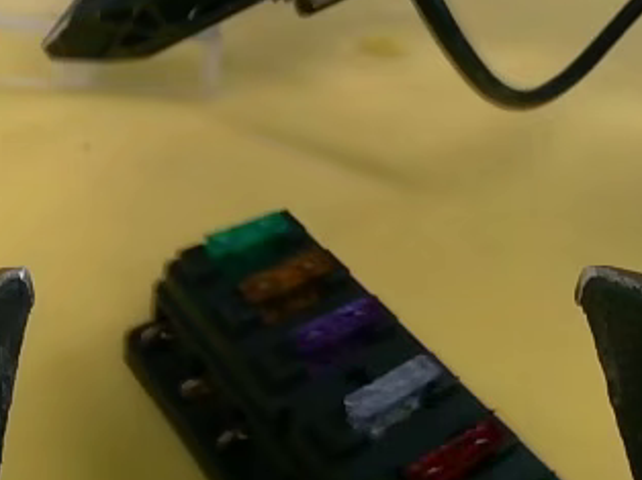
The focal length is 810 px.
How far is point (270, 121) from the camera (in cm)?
25.8
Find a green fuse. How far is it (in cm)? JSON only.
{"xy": [246, 237], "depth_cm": 18.1}
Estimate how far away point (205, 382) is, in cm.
17.6
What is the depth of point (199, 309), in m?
0.171
